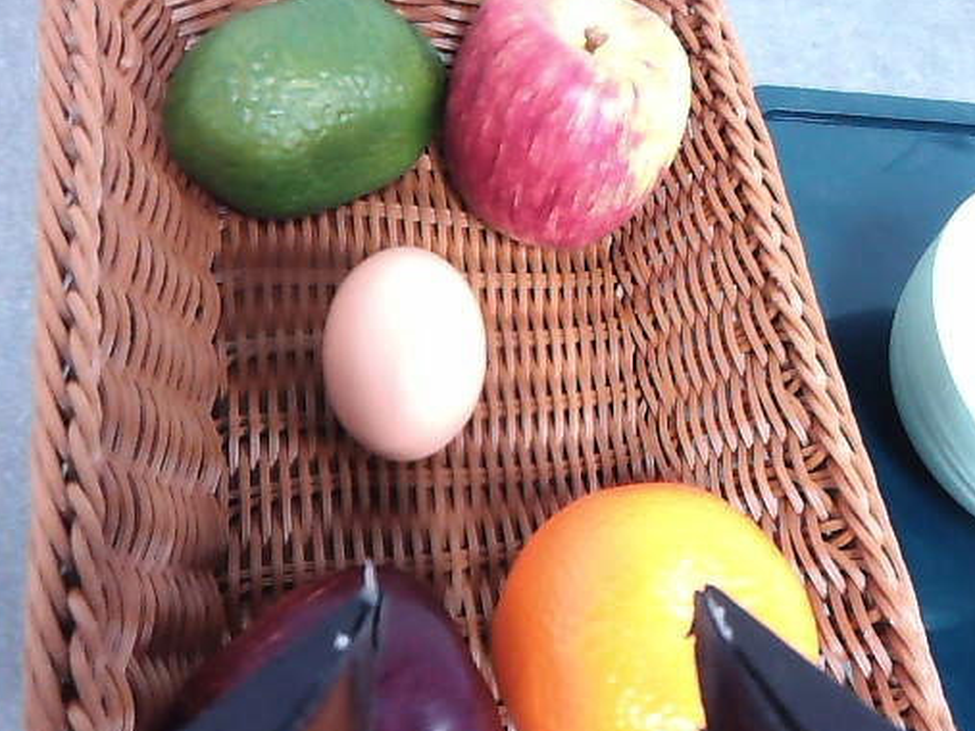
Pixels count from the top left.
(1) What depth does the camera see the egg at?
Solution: 22.0 cm
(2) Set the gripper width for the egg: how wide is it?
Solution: 4.3 cm
